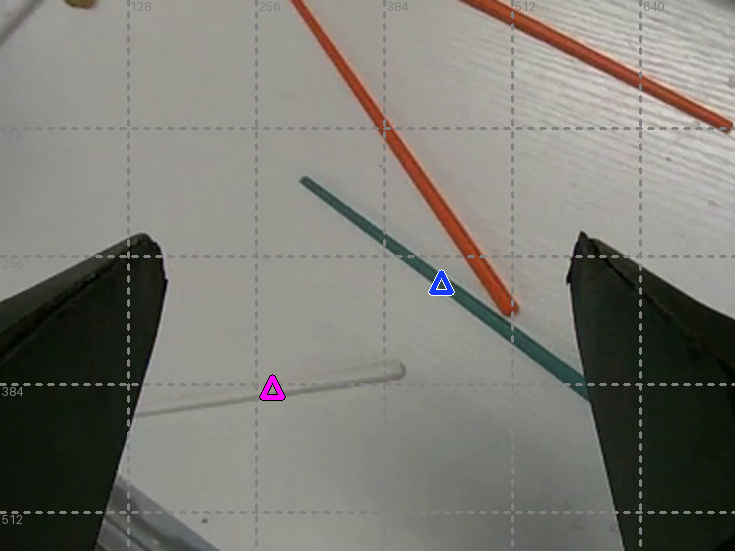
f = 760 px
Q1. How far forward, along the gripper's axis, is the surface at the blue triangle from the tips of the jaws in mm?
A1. 89

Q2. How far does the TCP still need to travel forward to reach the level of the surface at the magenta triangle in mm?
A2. 63

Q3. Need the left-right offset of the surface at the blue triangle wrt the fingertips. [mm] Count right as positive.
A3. +24

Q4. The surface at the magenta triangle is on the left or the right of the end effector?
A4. left

